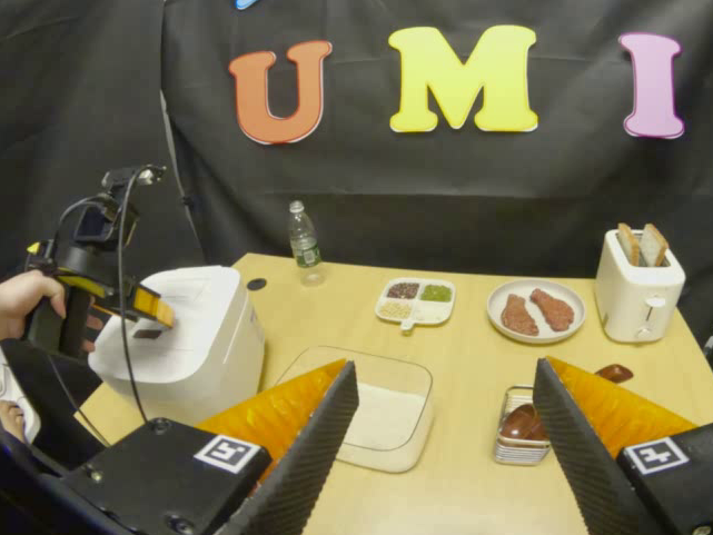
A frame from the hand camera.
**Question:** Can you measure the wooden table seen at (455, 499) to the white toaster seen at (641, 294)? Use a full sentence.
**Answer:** Between the wooden table seen at (455, 499) and the white toaster seen at (641, 294), the distance is 18.0 inches.

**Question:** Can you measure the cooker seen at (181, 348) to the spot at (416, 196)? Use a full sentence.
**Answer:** Between the cooker seen at (181, 348) and the spot at (416, 196), the distance is 26.5 inches.

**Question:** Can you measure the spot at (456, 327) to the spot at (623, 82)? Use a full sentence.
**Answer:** Between the spot at (456, 327) and the spot at (623, 82), the distance is 29.8 inches.

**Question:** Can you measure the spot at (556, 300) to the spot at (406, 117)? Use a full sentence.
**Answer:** Between the spot at (556, 300) and the spot at (406, 117), the distance is 23.4 inches.

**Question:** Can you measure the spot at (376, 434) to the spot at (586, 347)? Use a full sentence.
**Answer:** Between the spot at (376, 434) and the spot at (586, 347), the distance is 15.6 inches.

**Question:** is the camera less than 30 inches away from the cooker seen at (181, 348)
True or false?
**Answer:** true

